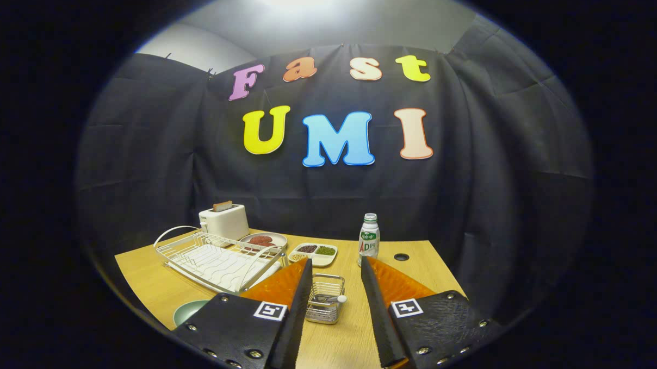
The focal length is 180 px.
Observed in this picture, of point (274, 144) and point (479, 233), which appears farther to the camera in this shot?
point (274, 144)

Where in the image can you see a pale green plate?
(188, 312)

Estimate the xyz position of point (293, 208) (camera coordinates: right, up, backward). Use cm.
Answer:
(-18.0, -14.2, -89.0)

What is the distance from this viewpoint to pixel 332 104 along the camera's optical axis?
824 millimetres

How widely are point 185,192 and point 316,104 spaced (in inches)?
40.30

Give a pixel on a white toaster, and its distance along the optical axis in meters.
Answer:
(224, 220), 0.625 meters

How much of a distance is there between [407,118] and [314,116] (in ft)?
1.529

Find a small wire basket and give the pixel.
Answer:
(325,306)

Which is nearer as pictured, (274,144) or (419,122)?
(419,122)

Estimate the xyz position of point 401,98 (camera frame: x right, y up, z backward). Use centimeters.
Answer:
(36.3, 50.6, -75.3)

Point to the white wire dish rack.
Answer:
[217, 258]

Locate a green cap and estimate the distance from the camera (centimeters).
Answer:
(371, 217), 47.7 centimeters

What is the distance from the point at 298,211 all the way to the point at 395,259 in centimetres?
53.8

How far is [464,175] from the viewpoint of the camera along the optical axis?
0.674 m

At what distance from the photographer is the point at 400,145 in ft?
2.522

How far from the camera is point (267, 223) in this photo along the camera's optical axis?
0.920m

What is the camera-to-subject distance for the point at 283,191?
895 millimetres

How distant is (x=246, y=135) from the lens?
3.020ft

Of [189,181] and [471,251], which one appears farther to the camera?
[189,181]

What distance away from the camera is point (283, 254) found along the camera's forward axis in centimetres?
46.9

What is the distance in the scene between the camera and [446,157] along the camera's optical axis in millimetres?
713

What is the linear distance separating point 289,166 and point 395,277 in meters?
0.843
